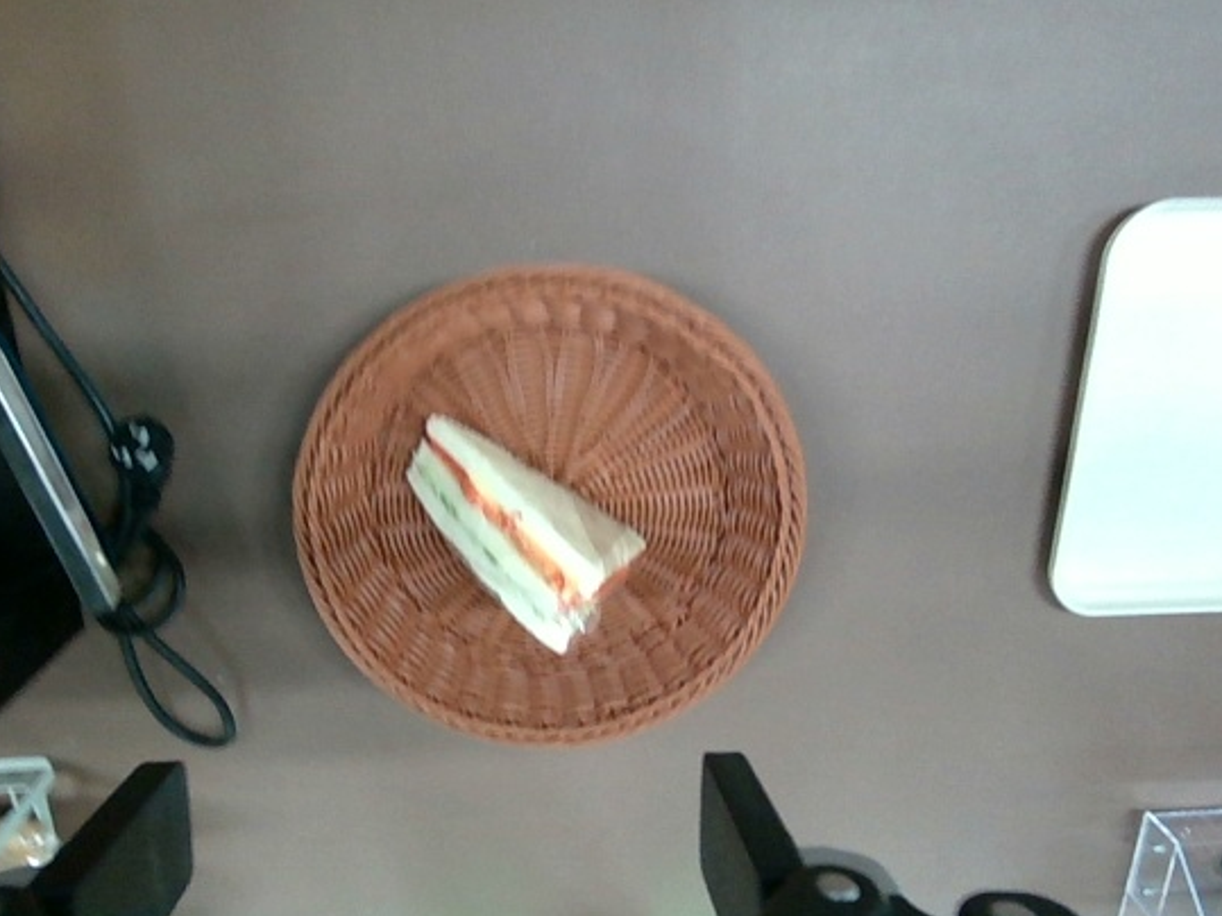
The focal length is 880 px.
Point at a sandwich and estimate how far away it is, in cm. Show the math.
Pixel: (520, 531)
Endpoints: (475, 575), (542, 475)
Span in pixels = √((542 - 475)² + (575 - 475)²) = 120 px
Physical span ≈ 6.7 cm
Distance = focal length × physical span / span in pixels = 880 × 6.7 / 120 = 49.1 cm
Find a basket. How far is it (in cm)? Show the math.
Pixel: (701, 386)
Endpoints: (293, 505), (805, 505)
Span in pixels = 805 - 293 = 512 px
Physical span ≈ 29.3 cm
Distance = focal length × physical span / span in pixels = 880 × 29.3 / 512 = 50.4 cm
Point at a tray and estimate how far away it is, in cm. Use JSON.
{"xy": [1191, 400], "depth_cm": 54.3}
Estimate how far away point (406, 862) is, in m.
0.641
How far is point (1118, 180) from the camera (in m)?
0.506
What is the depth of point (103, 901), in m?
0.114
